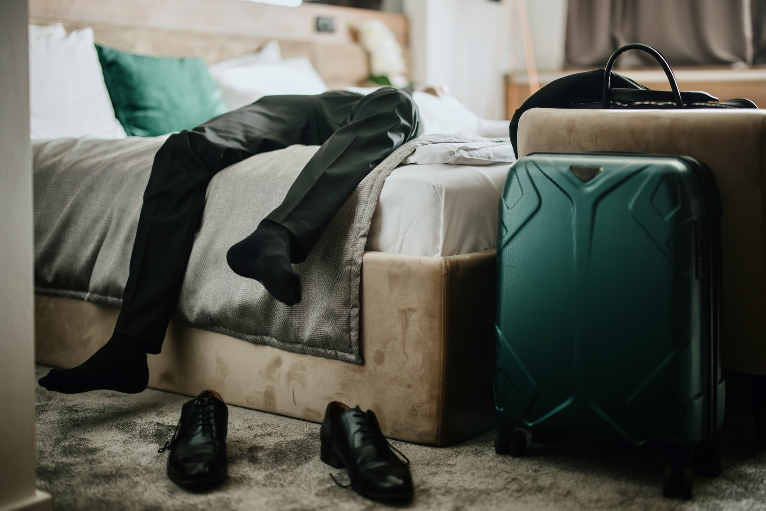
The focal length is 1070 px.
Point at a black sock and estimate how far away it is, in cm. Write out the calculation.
Pixel: (105, 369)
Endpoints: (43, 386), (145, 358)
Size in pixels = √((145 - 43)² + (386 - 358)²) = 106 px
True size ≈ 24.2 cm
Distance = focal length · true size / size in pixels = 1070 · 24.2 / 106 = 244.3 cm
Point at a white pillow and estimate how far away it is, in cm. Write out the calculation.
Pixel: (265, 79)
Endpoints: (216, 81), (320, 77)
Size in pixels = √((320 - 216)² + (81 - 77)²) = 104 px
True size ≈ 39.0 cm
Distance = focal length · true size / size in pixels = 1070 · 39.0 / 104 = 401.2 cm
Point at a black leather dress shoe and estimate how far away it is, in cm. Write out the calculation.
Pixel: (363, 453)
Endpoints: (326, 410), (403, 500)
Size in pixels = √((403 - 326)² + (500 - 410)²) = 118 px
True size ≈ 23.2 cm
Distance = focal length · true size / size in pixels = 1070 · 23.2 / 118 = 210.4 cm
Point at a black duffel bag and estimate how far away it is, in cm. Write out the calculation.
Pixel: (618, 93)
Endpoints: (517, 109), (754, 103)
Size in pixels = √((754 - 517)² + (109 - 103)²) = 237 px
True size ≈ 52.8 cm
Distance = focal length · true size / size in pixels = 1070 · 52.8 / 237 = 238.4 cm
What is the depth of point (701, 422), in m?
2.04
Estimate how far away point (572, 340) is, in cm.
210.2
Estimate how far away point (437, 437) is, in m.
2.28
